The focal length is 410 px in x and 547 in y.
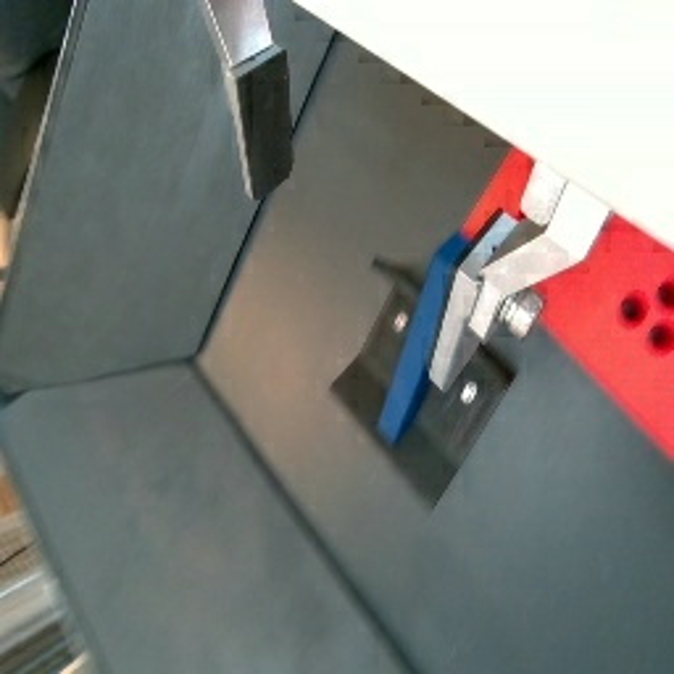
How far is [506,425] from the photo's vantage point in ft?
1.127

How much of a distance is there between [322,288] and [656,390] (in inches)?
10.98

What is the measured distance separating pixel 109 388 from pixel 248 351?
179 millimetres

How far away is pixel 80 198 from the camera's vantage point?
0.425m

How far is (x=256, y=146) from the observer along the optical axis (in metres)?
0.152

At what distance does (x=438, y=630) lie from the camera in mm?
374

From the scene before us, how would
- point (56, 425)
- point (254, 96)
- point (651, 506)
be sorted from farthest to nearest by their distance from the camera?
point (56, 425) > point (651, 506) > point (254, 96)

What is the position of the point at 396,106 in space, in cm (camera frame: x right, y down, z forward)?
(6.2, -16.2, 38.3)

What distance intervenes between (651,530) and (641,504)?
0.015 m

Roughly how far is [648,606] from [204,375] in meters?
0.455

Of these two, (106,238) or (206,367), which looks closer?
(106,238)

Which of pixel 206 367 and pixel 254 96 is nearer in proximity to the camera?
pixel 254 96

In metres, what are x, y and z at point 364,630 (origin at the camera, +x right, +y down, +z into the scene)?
(0.034, 0.212, 0.393)

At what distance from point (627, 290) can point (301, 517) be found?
0.332 metres

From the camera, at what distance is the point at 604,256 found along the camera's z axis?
0.874 ft

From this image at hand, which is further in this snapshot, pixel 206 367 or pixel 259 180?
pixel 206 367

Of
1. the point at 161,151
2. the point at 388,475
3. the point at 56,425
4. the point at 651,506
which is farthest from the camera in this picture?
the point at 56,425

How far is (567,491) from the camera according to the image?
0.323 metres

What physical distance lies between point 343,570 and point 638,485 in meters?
0.263

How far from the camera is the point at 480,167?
349 mm

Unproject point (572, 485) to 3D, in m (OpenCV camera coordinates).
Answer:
(0.192, 0.088, 0.321)

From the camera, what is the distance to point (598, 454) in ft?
1.025

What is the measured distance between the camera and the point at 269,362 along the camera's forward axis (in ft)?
1.505
